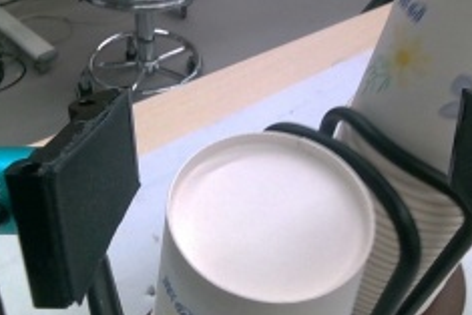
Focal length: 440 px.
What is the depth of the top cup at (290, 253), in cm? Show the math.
Real size ≈ 5.1 cm
Edge pixels: (164, 233), (364, 266)
Apparent size = √((364 - 164)² + (266 - 233)²) = 203 px
Distance from the camera = focal length × real size / apparent size = 440 × 5.1 / 203 = 11.1 cm
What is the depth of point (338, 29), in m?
0.51
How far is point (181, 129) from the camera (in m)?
0.34
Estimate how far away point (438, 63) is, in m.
0.13
